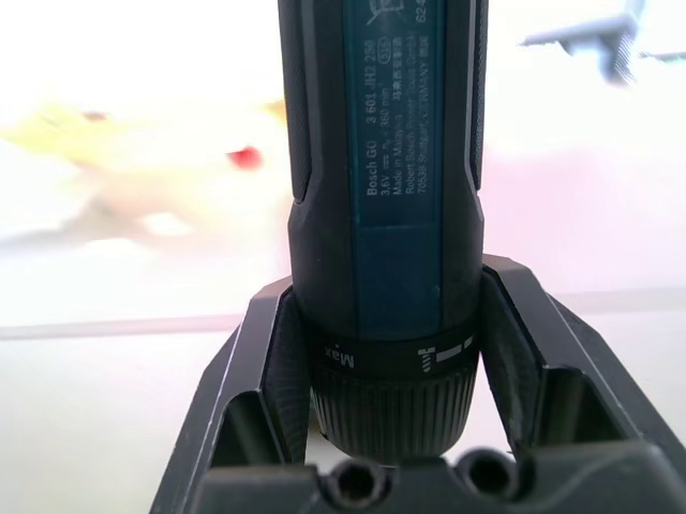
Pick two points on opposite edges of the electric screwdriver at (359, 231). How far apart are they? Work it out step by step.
Actual size ≈ 3.5 cm
Endpoints: (288, 231), (482, 231)
Size in the image = 482 - 288 = 194 px
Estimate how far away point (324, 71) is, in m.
0.062
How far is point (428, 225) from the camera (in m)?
0.067
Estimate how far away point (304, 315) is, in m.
0.081
